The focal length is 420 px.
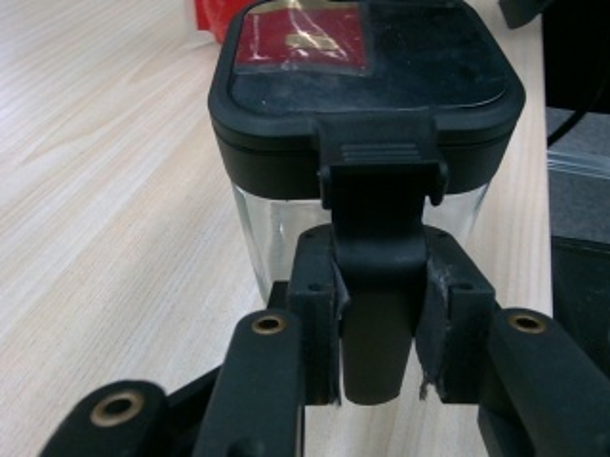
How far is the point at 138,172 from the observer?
217 mm

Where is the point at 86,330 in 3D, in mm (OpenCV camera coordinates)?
(-80, 38, 159)

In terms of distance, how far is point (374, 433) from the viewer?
0.129 metres

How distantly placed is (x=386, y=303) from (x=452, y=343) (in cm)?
1.6

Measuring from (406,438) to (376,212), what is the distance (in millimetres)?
83

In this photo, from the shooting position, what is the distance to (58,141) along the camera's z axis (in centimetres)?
23.6

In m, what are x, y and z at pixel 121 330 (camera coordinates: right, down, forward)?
(-0.068, 0.038, 0.158)

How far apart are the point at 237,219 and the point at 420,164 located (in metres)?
0.128

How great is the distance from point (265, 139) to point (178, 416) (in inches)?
2.03

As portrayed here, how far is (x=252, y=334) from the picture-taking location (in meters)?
0.068

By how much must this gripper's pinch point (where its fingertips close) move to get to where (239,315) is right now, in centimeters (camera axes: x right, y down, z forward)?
(-4.4, 2.5, 4.7)

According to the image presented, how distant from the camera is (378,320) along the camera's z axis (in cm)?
8.7

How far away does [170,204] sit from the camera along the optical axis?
0.656ft

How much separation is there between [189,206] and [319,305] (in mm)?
140

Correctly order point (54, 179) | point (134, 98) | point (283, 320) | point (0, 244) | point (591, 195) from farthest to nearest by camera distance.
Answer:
point (591, 195), point (134, 98), point (54, 179), point (0, 244), point (283, 320)

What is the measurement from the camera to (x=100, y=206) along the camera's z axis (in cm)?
20.2

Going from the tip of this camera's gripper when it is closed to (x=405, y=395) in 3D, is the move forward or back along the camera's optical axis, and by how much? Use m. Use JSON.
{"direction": "forward", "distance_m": 0.023}

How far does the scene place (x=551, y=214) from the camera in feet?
2.967

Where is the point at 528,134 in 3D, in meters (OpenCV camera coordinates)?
(0.125, -0.053, 0.221)

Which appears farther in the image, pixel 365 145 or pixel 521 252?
pixel 521 252

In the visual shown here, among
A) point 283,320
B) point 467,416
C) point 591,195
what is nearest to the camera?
point 283,320

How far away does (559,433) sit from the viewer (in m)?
0.046

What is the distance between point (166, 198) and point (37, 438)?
0.106 m

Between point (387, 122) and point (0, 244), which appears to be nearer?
point (387, 122)

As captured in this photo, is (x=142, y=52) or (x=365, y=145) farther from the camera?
(x=142, y=52)

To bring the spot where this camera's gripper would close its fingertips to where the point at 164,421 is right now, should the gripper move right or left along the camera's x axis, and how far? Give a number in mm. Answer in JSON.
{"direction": "left", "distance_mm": 39}

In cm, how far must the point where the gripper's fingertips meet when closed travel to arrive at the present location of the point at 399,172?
4.0
